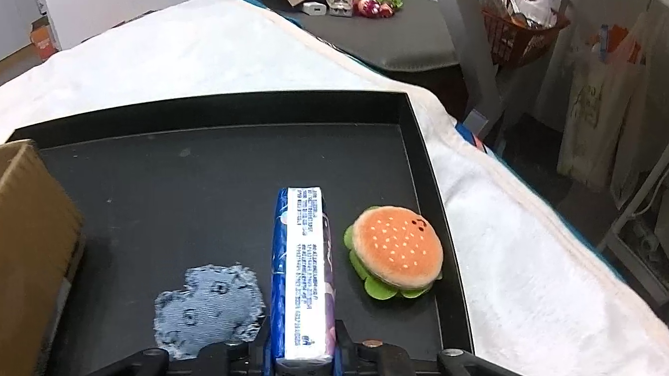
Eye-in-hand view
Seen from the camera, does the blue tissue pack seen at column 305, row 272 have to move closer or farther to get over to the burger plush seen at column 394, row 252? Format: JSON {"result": "farther"}
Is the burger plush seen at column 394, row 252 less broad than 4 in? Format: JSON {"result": true}
